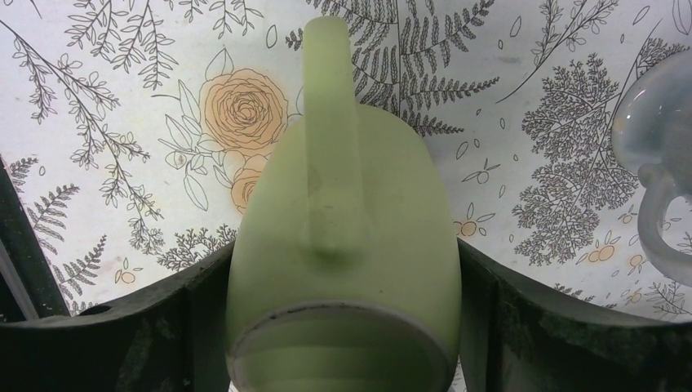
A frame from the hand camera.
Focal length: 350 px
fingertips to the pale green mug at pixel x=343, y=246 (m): 0.07
